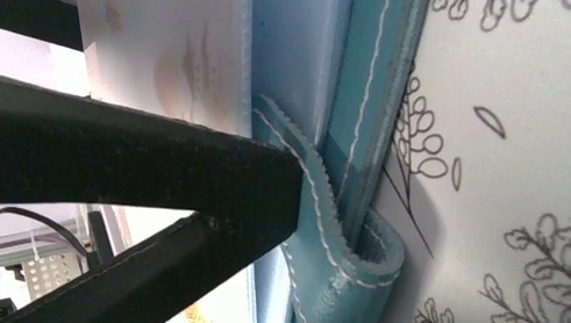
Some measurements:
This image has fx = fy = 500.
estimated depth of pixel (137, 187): 2.4 inches
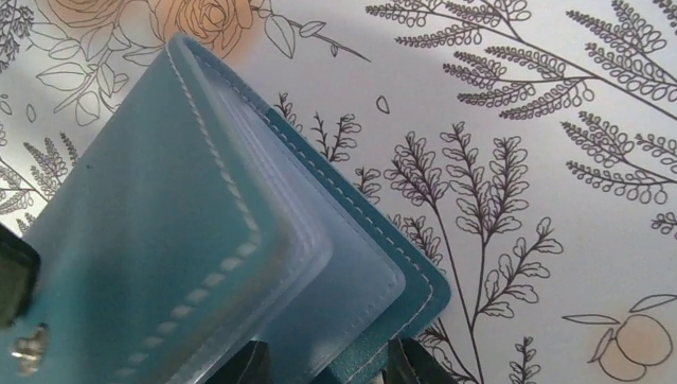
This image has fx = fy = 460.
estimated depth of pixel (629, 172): 3.4 inches
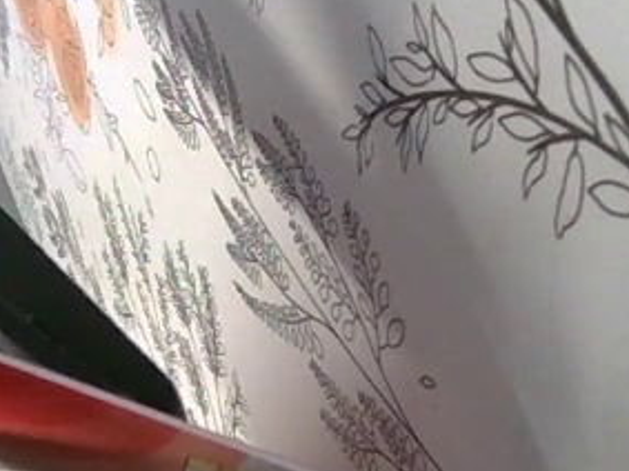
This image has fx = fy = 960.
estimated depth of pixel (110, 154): 7.8 inches
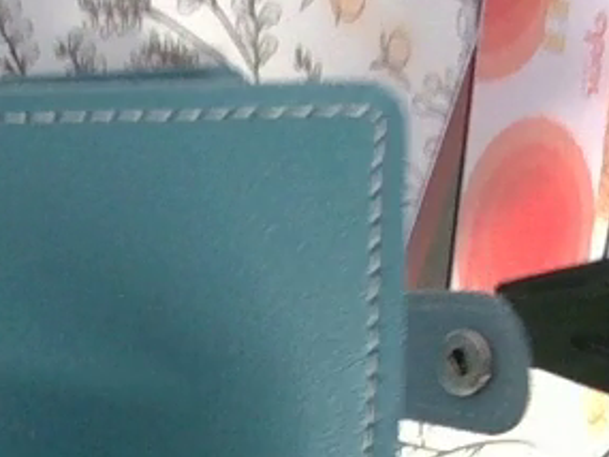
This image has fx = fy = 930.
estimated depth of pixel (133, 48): 5.6 inches
